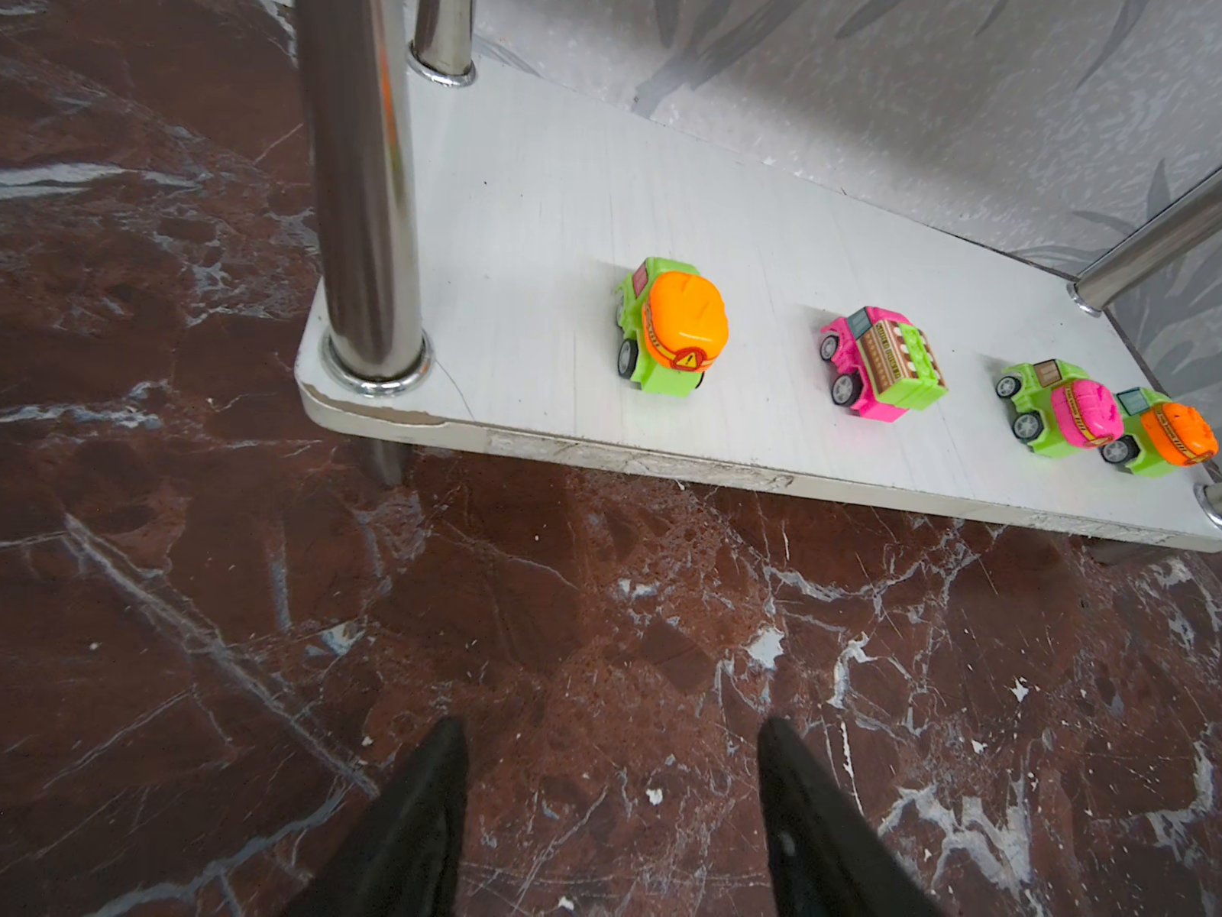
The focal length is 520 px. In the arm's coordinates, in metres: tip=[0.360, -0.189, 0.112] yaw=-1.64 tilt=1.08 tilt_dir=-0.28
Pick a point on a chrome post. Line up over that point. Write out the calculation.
Chrome post: at (441, 52)
Spot straight below the gripper: (505, 782)
Offset right in the image ≈ -0.072 m
Offset up in the image ≈ 0.254 m
Image right, in the arm's axes = (cos(yaw), sin(yaw)) = (cos(-1.64), sin(-1.64)) = (-0.069, -0.998)
Image up, in the arm's axes = (-sin(yaw), cos(yaw)) = (0.998, -0.069)
Move = offset right * image right + offset up * image up = -0.072 * (-0.069, -0.998) + 0.254 * (0.998, -0.069) = (0.258, 0.054) m
Target = tip + move = (0.360, -0.189) + (0.258, 0.054) = (0.618, -0.135) m
Distance to move = sqrt(0.258^2 + 0.054^2) = 0.264 m
Lined up to begin with (within 0.02 m)? 0.264 >= 0.02, so no
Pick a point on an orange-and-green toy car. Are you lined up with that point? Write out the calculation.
Orange-and-green toy car: at (1168, 441)
Spot straight below the gripper: (505, 782)
Offset right in the image ≈ 0.305 m
Offset up in the image ≈ 0.137 m
Image right, in the arm's axes = (cos(yaw), sin(yaw)) = (cos(-1.64), sin(-1.64)) = (-0.069, -0.998)
Image up, in the arm's axes = (-sin(yaw), cos(yaw)) = (0.998, -0.069)
Move = offset right * image right + offset up * image up = 0.305 * (-0.069, -0.998) + 0.137 * (0.998, -0.069) = (0.116, -0.314) m
Target = tip + move = (0.360, -0.189) + (0.116, -0.314) = (0.476, -0.503) m
Distance to move = sqrt(0.116^2 + (-0.314)^2) = 0.335 m
Lined up (within 0.02 m)? 0.335 >= 0.02, so no
